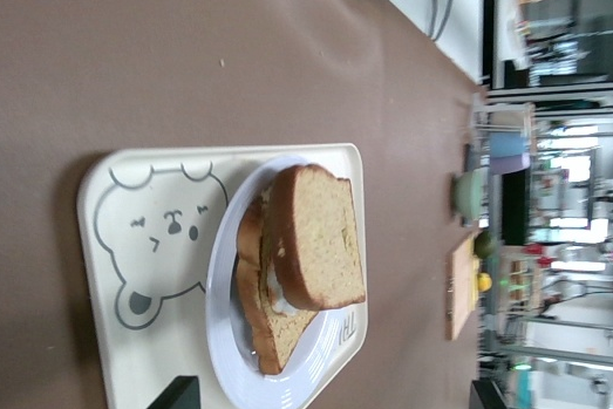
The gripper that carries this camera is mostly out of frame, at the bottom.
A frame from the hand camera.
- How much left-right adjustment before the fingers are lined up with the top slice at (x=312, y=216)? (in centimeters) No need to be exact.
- Maybe 3 cm left.
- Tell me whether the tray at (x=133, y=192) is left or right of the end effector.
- I'm going with left.
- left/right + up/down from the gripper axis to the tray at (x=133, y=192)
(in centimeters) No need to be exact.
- To center the tray at (x=133, y=192) on the tool axis, the gripper moves 13 cm left and 7 cm up.
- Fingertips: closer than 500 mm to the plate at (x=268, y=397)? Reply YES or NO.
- YES.
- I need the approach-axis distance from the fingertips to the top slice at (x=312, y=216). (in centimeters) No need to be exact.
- It's 16 cm.
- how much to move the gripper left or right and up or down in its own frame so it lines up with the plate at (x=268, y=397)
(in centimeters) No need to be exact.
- The gripper should go 7 cm left and 10 cm down.
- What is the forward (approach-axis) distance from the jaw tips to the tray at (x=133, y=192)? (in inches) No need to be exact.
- The tray at (x=133, y=192): 5 in.
